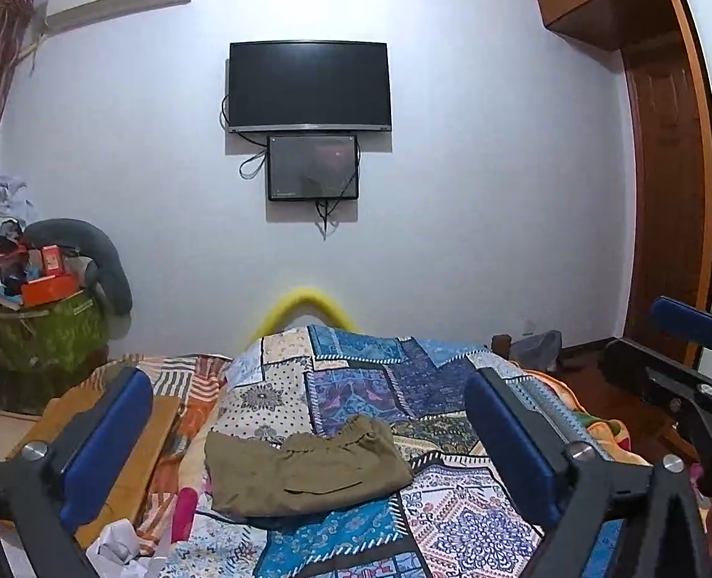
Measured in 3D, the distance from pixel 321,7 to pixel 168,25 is 0.76 m.
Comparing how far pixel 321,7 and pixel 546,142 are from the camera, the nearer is pixel 321,7.
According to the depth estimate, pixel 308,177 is 1.56 m from the camera.
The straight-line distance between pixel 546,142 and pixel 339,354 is 1.71 m.
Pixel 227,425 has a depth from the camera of 0.72 m.
